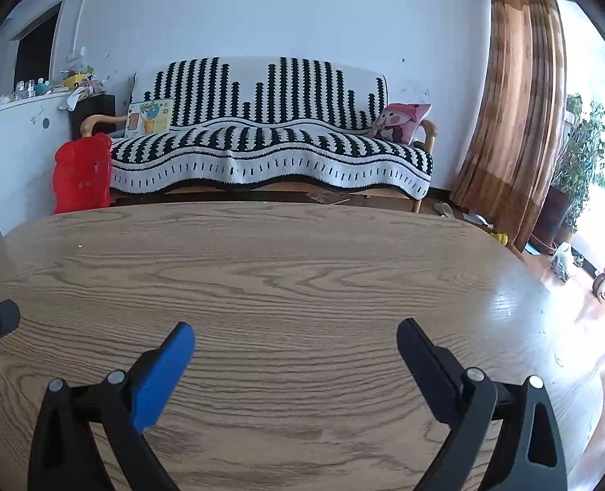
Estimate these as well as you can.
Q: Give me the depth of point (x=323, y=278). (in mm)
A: 276 millimeters or so.
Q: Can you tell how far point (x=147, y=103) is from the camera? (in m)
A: It's roughly 1.076 meters from the lens.
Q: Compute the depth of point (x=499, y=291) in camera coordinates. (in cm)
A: 28.4 centimeters.
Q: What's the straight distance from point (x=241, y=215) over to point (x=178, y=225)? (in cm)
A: That's roughly 10.0 centimeters.
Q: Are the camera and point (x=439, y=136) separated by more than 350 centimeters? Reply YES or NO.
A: NO
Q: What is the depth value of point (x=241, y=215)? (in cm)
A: The depth is 38.3 centimeters.
